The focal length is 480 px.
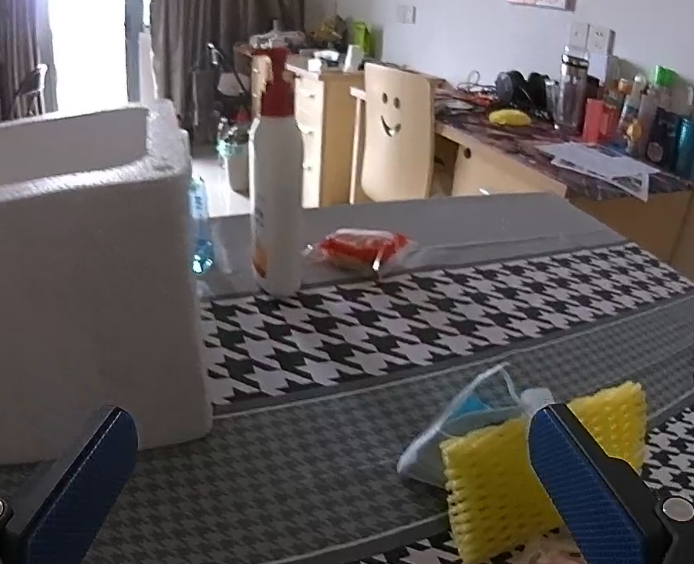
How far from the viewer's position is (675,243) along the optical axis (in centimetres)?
106.2

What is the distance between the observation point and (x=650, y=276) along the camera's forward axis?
1.584 feet

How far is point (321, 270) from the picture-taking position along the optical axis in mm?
436

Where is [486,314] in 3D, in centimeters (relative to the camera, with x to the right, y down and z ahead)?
(11.9, 2.8, 39.3)

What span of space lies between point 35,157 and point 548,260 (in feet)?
1.621

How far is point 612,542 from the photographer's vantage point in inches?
2.65

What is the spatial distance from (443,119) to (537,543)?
104.8 cm

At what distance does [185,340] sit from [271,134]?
0.181 metres

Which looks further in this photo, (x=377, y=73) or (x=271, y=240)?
(x=377, y=73)

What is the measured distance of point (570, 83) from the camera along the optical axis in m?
1.109

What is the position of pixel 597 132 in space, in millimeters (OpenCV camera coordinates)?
(666, -389, 1088)

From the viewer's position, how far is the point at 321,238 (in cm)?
49.4

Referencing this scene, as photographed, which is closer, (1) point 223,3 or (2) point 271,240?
(2) point 271,240

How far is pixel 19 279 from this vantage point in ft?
0.547

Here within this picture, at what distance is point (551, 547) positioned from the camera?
0.184m

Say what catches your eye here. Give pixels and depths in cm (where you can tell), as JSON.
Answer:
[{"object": "foam net", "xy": [490, 497]}, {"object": "open-topped white foam box", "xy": [35, 289], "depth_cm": 17.2}]

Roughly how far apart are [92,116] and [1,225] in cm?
16.4

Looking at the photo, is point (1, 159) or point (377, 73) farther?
point (377, 73)
